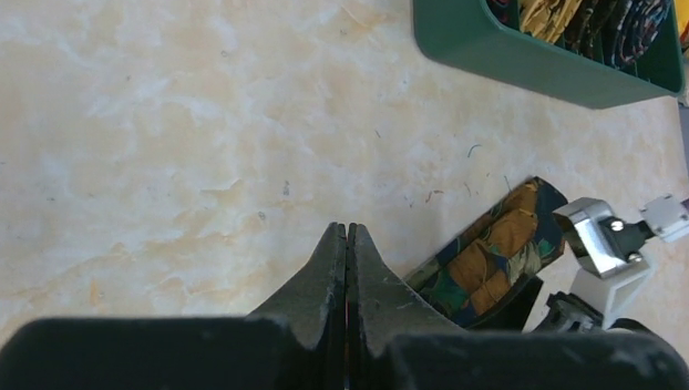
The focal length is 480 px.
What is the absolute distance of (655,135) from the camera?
0.607 m

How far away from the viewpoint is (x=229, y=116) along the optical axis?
0.308m

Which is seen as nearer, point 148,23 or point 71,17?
point 71,17

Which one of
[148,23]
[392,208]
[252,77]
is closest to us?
[148,23]

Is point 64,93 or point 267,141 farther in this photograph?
point 267,141

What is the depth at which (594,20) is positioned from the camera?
422 mm

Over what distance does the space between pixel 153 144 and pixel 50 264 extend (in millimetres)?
83

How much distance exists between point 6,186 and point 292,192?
0.526ft

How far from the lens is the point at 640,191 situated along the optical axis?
570mm

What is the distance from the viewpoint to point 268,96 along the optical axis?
324mm

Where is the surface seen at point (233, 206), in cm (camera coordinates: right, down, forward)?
(-7.0, 0.7, 30.2)

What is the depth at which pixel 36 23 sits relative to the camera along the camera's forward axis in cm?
25.5

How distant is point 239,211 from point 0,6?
0.557 feet

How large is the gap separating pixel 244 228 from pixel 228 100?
0.084 meters

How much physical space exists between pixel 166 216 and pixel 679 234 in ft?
0.918

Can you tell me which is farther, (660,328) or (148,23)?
(660,328)

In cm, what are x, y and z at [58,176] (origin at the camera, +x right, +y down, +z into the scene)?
(-15.2, -1.0, 25.3)

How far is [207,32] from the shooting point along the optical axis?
1.007 feet

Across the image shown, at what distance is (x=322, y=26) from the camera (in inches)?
14.00

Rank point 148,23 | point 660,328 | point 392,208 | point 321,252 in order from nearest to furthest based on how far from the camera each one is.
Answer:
point 321,252
point 148,23
point 392,208
point 660,328

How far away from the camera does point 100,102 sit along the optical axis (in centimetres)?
26.8

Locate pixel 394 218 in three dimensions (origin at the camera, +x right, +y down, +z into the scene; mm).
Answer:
(38, 18, 368)

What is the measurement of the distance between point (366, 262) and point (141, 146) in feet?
0.691
